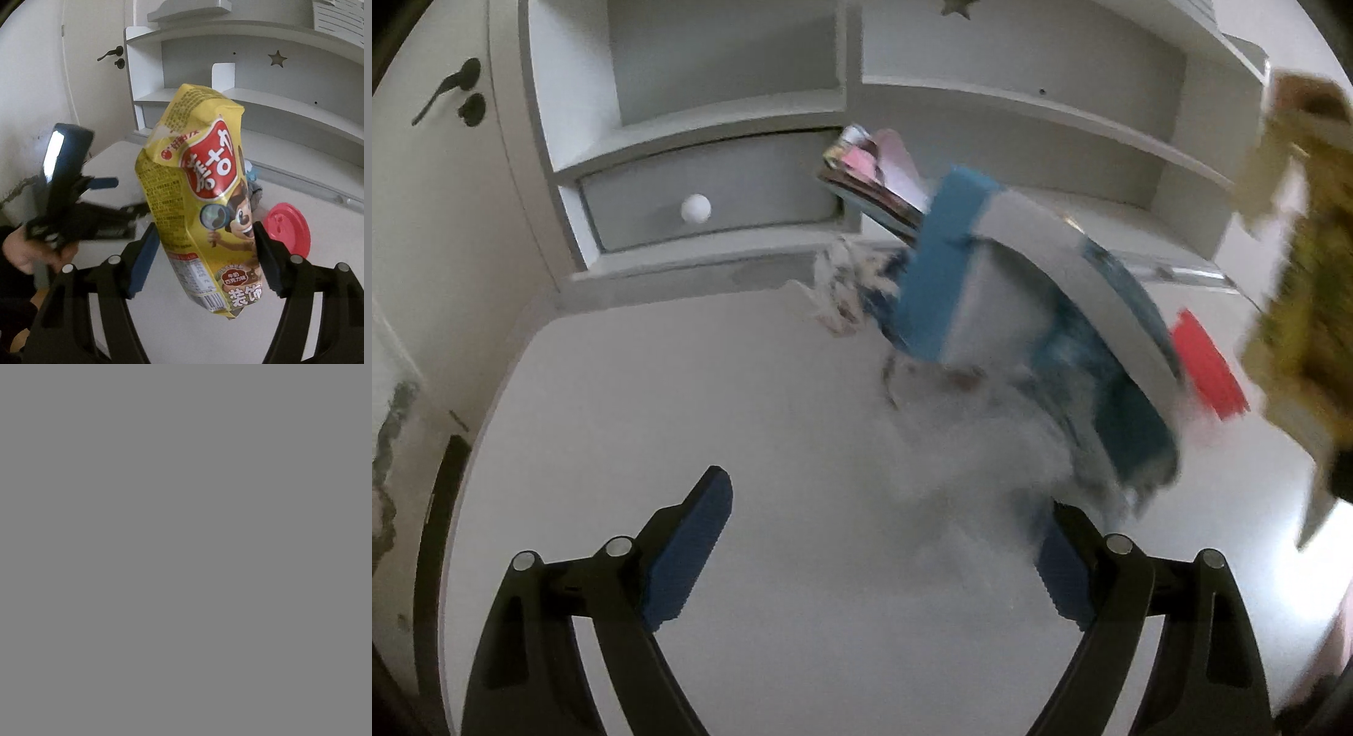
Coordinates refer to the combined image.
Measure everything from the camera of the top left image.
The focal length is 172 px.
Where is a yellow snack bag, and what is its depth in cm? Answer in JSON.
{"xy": [202, 196], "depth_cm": 8.2}
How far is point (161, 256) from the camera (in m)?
0.207
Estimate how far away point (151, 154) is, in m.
0.089
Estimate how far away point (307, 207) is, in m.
0.261
